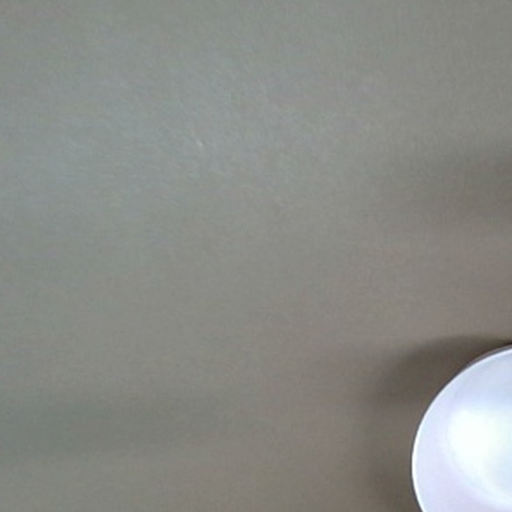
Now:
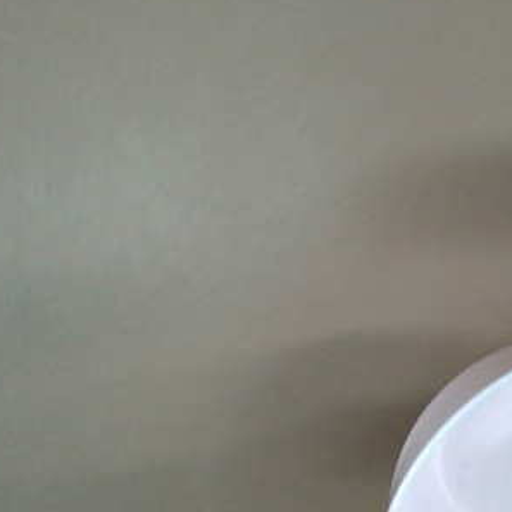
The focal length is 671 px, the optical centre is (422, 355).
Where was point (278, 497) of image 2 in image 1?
[441, 371]
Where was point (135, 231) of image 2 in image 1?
[366, 163]
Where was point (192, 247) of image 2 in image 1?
[406, 178]
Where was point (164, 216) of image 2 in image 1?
[390, 153]
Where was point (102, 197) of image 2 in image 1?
[346, 135]
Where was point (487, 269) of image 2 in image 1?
out of view
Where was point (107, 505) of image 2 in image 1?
[314, 367]
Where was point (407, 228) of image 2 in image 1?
out of view
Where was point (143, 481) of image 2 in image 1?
[344, 351]
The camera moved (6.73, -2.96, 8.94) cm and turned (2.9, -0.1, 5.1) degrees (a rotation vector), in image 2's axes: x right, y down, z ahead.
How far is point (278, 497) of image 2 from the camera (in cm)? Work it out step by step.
In image 1: (441, 371)
Lens distortion: small
Without the rotation = (441, 371) rotated by (-2.9, 0.1, -5.1) degrees = (445, 403)
Disparity in x = 445 - 278 = 167 px
Pixels from centre = 445 - 422 = 23 px
Depth = (focal length × move right - pixels from centre × move ahead) / disparity = (671 × 6.73 - 23 × 8.94) / 167 = (4515.83 - 205.62) / 167 = 4310.21 / 167 = 25.8 cm
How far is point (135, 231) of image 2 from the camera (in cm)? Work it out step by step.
In image 1: (366, 163)
Lens distortion: small
Without the rotation = (366, 163) rotated by (-2.9, 0.1, -5.1) degrees = (353, 205)
Disparity in x = 353 - 135 = 218 px
Pixels from centre = 353 - 422 = -69 px
Depth = (focal length × move right - pixels from centre × move ahead) / disparity = (671 × 6.73 - (-69) × 8.94) / 218 = (4515.83 - (-616.86)) / 218 = 5132.69 / 218 = 23.5 cm
